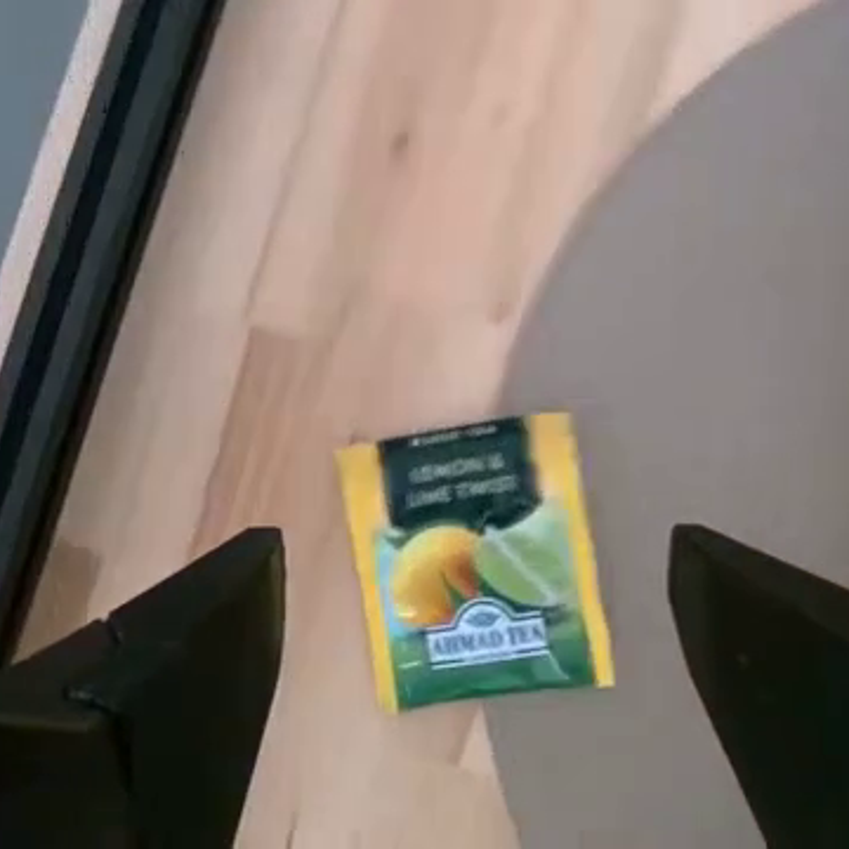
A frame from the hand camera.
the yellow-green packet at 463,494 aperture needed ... 6 cm
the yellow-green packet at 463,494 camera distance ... 21 cm
